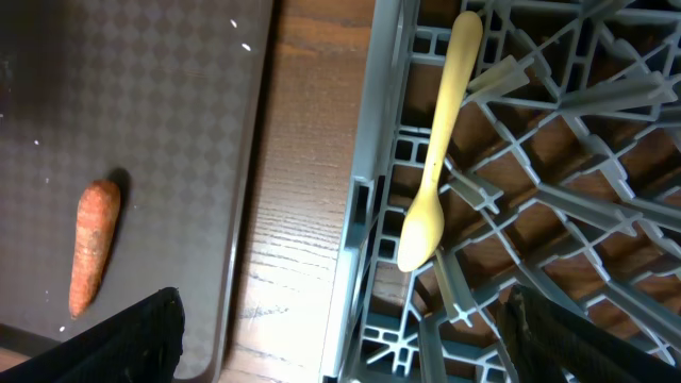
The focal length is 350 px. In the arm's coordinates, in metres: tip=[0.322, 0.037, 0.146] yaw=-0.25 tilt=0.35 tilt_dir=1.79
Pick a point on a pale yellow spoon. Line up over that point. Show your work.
Pale yellow spoon: at (424, 219)
Spot straight below the gripper: (358, 254)
Offset right in the image ≈ 0.033 m
Offset up in the image ≈ 0.004 m
Image right, in the arm's axes = (cos(yaw), sin(yaw)) = (cos(-0.25), sin(-0.25)) = (0.969, -0.247)
Image up, in the arm's axes = (-sin(yaw), cos(yaw)) = (0.247, 0.969)
Move = offset right × image right + offset up × image up = 0.033 × (0.969, -0.247) + 0.004 × (0.247, 0.969) = (0.033, -0.004) m
Target = tip + move = (0.322, 0.037) + (0.033, -0.004) = (0.355, 0.033) m
Length of the move = √(0.033² + (-0.004)²) = 0.033 m
Lined up before the move (within 0.02 m)? 0.033 ≥ 0.02, so no
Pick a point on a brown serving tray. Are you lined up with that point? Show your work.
Brown serving tray: at (135, 84)
Spot straight below the gripper: (358, 254)
Offset right in the image ≈ -0.183 m
Offset up in the image ≈ 0.095 m
Image right, in the arm's axes = (cos(yaw), sin(yaw)) = (cos(-0.25), sin(-0.25)) = (0.969, -0.247)
Image up, in the arm's axes = (-sin(yaw), cos(yaw)) = (0.247, 0.969)
Move = offset right × image right + offset up × image up = -0.183 × (0.969, -0.247) + 0.095 × (0.247, 0.969) = (-0.154, 0.137) m
Target = tip + move = (0.322, 0.037) + (-0.154, 0.137) = (0.168, 0.174) m
Length of the move = √((-0.154)² + 0.137²) = 0.206 m
Lined up (within 0.02 m)? 0.206 ≥ 0.02, so no
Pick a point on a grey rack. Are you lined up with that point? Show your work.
Grey rack: at (386, 346)
Spot straight below the gripper: (358, 254)
Offset right in the image ≈ 0.013 m
Offset up in the image ≈ -0.094 m
Image right, in the arm's axes = (cos(yaw), sin(yaw)) = (cos(-0.25), sin(-0.25)) = (0.969, -0.247)
Image up, in the arm's axes = (-sin(yaw), cos(yaw)) = (0.247, 0.969)
Move = offset right × image right + offset up × image up = 0.013 × (0.969, -0.247) + (-0.094) × (0.247, 0.969) = (-0.011, -0.094) m
Target = tip + move = (0.322, 0.037) + (-0.011, -0.094) = (0.311, -0.057) m
Length of the move = √((-0.011)² + (-0.094)²) = 0.095 m
Lined up (within 0.02 m)? 0.095 ≥ 0.02, so no
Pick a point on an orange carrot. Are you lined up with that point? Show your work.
Orange carrot: at (100, 200)
Spot straight below the gripper: (358, 254)
Offset right in the image ≈ -0.203 m
Offset up in the image ≈ 0.006 m
Image right, in the arm's axes = (cos(yaw), sin(yaw)) = (cos(-0.25), sin(-0.25)) = (0.969, -0.247)
Image up, in the arm's axes = (-sin(yaw), cos(yaw)) = (0.247, 0.969)
Move = offset right × image right + offset up × image up = -0.203 × (0.969, -0.247) + 0.006 × (0.247, 0.969) = (-0.195, 0.056) m
Target = tip + move = (0.322, 0.037) + (-0.195, 0.056) = (0.127, 0.093) m
Length of the move = √((-0.195)² + 0.056²) = 0.203 m
Lined up (within 0.02 m)? 0.203 ≥ 0.02, so no
